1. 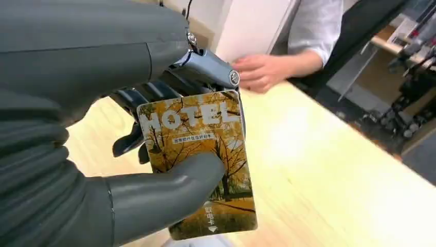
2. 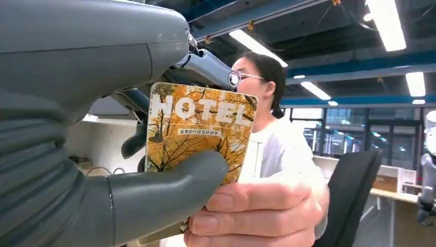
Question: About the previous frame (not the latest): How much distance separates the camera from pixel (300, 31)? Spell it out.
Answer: five hundred eighty-seven millimetres

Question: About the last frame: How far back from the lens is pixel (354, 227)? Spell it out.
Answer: five hundred sixty-nine millimetres

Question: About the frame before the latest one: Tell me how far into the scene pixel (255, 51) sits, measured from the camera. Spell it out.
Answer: five hundred sixty-seven millimetres

